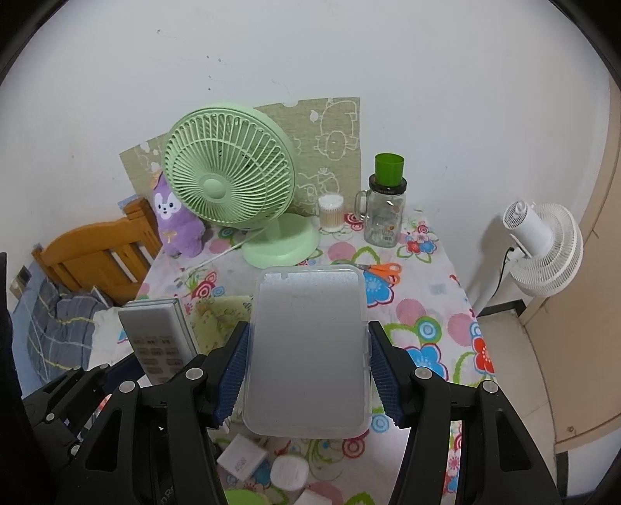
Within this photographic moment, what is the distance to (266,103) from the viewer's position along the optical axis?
0.398 m

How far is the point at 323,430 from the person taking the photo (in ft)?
0.282

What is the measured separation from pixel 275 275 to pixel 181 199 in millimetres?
326

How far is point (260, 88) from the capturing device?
37.2 cm

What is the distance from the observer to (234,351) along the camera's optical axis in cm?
9.0

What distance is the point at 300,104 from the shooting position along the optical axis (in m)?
0.403

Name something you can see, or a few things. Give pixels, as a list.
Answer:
- white fan (543, 245)
- clear plastic case (307, 350)

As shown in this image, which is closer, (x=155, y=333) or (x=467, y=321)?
(x=155, y=333)

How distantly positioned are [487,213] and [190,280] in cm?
84.9

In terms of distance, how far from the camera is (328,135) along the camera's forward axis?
1.489 ft

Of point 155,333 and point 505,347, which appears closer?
point 155,333

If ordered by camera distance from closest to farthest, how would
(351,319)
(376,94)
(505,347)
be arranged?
1. (351,319)
2. (376,94)
3. (505,347)

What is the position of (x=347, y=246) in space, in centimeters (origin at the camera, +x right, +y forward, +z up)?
(8.1, 49.8, 4.2)

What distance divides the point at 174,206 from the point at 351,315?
19.82 inches

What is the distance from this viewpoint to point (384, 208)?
0.414m

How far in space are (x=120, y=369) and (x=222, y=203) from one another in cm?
26.4

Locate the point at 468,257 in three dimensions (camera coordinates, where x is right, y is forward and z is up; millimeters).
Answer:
(570, 716, 31)

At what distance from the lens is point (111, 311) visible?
0.520 m
